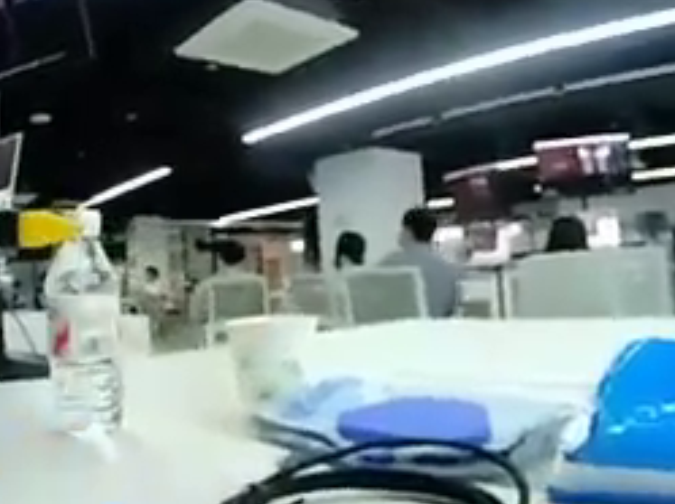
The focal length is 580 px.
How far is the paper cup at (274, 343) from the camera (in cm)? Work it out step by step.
Physical span ≈ 5.9 cm
Opposite edges: (270, 316), (283, 391)
Apparent span = √((283 - 270)² + (391 - 316)²) = 76 px
Depth = focal length · physical span / apparent span = 580 · 5.9 / 76 = 45.0 cm
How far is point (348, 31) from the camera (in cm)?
378.5
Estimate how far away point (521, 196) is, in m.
4.729
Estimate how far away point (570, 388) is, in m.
0.484
